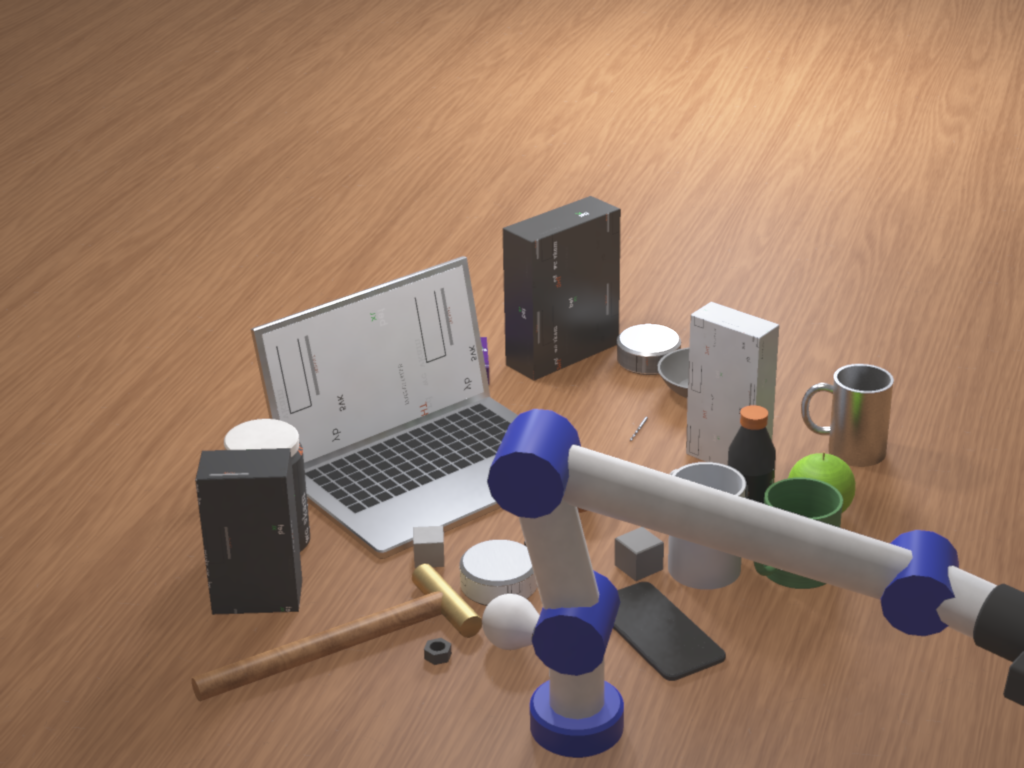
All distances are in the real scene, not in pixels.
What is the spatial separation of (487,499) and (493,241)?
2.420ft

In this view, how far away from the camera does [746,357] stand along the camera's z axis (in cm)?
208.4

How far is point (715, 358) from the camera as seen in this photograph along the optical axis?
2.116m

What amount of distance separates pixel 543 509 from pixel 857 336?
0.986m

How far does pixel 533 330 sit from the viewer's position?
2.336 meters

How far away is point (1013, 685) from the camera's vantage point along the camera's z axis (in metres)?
1.584

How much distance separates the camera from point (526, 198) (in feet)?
9.496

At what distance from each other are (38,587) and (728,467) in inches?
30.32

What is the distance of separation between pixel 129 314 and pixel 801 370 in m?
0.946

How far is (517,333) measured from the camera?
93.13 inches

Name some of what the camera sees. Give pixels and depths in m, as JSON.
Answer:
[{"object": "mug", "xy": [855, 414], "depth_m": 2.142}, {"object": "laptop", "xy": [389, 405], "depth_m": 2.227}]

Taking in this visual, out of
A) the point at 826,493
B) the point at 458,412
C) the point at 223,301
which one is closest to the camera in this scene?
the point at 826,493

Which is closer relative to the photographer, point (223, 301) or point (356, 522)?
point (356, 522)

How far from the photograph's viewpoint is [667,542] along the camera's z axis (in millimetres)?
2044

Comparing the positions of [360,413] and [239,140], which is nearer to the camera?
[360,413]

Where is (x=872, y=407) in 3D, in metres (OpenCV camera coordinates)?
(0.426, 0.028, 2.135)

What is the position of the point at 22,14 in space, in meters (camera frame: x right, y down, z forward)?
(-1.024, -0.773, 3.776)

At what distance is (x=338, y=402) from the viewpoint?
2.182 metres
